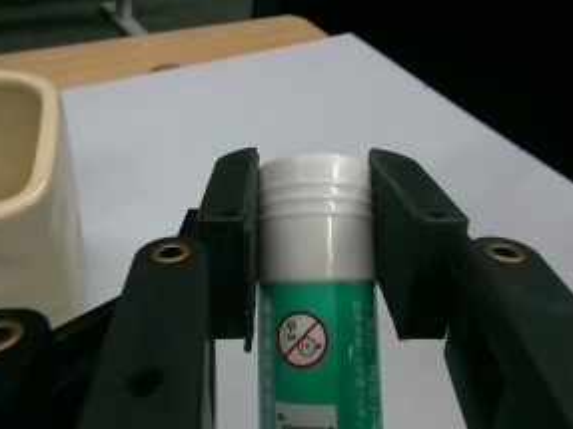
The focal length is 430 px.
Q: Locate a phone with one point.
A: This image doesn't seem to have a phone in it.
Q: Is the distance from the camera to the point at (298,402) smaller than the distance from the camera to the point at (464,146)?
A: yes
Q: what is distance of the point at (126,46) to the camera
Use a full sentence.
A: Measured from the camera, the point at (126,46) is 17.7 in away.
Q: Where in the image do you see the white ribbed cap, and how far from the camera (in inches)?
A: (316,266), 3.5 in
